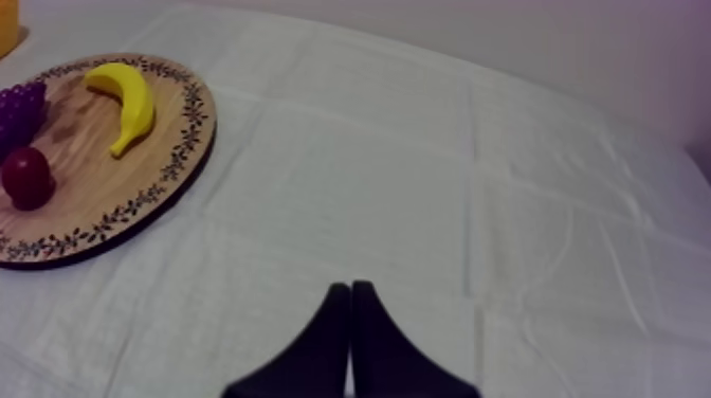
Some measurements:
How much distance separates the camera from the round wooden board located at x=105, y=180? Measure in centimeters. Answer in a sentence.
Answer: In this image, the depth of the round wooden board located at x=105, y=180 is roughly 29.6 cm.
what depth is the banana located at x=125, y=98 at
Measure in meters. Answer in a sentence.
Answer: The camera sees the banana located at x=125, y=98 at a depth of 0.333 m.
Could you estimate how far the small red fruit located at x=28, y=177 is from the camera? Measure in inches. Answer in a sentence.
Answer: The camera is separated from the small red fruit located at x=28, y=177 by 9.4 in.
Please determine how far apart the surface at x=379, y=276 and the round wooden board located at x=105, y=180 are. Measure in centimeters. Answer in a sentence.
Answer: A straight line from the surface at x=379, y=276 to the round wooden board located at x=105, y=180 would be 24.3 cm long.
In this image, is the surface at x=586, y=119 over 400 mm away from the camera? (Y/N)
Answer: Y
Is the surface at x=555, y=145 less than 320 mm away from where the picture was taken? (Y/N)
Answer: N
